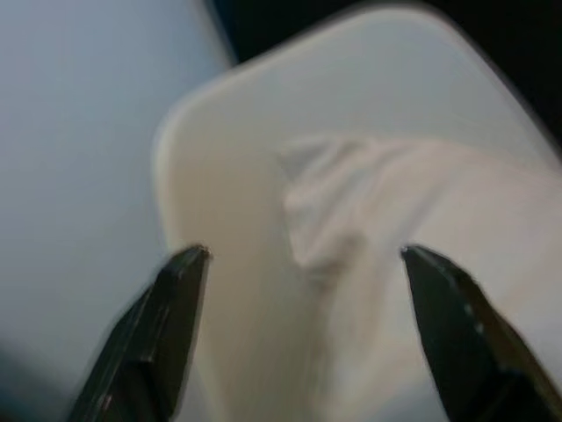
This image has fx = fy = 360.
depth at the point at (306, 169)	25 cm
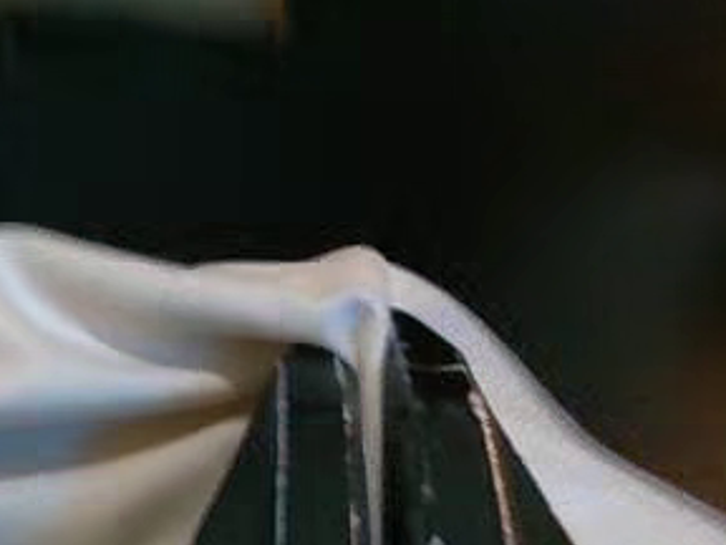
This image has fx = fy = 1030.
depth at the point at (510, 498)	8 cm
